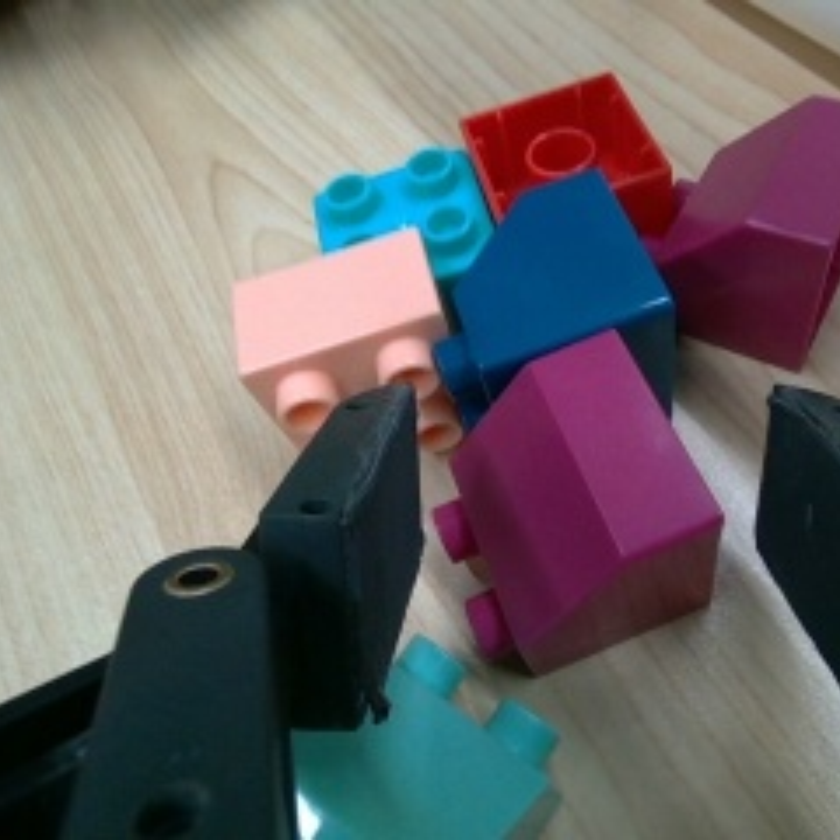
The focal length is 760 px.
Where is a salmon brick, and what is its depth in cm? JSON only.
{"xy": [341, 330], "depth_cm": 11.2}
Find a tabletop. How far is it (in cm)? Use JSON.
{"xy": [19, 316], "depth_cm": 17.1}
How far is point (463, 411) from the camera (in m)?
0.113
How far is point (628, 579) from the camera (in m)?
0.092
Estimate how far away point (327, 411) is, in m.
0.116
